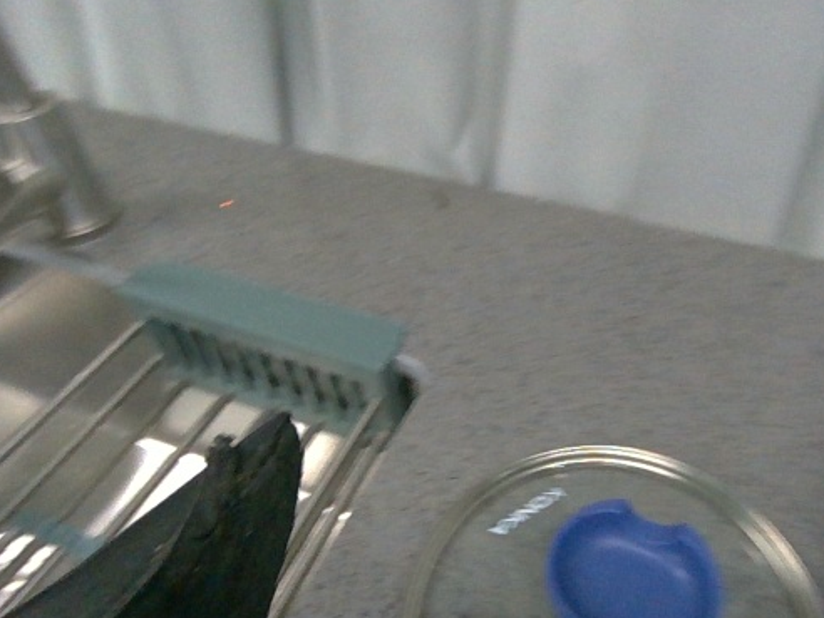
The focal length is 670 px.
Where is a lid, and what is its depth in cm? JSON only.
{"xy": [617, 592], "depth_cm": 22.9}
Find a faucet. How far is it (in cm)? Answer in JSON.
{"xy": [39, 154], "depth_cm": 42.0}
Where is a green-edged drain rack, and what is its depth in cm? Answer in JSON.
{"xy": [263, 350], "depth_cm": 39.8}
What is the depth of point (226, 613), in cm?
7.7
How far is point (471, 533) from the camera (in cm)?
29.5
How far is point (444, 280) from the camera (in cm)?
42.6
